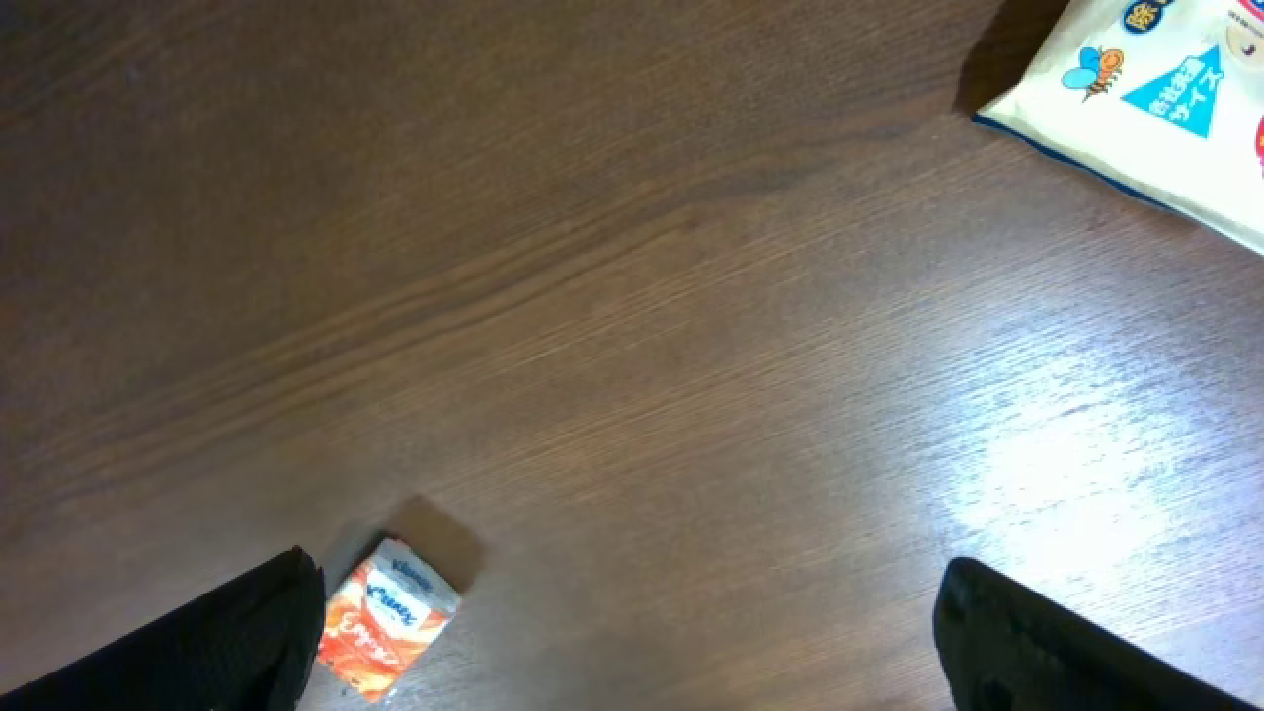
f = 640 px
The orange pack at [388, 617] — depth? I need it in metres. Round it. 0.34 metres, roughly.
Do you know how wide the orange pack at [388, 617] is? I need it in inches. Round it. Looks like 3 inches.
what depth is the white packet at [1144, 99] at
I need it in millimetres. Approximately 238 millimetres.
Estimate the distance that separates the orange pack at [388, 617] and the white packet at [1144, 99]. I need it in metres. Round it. I get 0.41 metres.
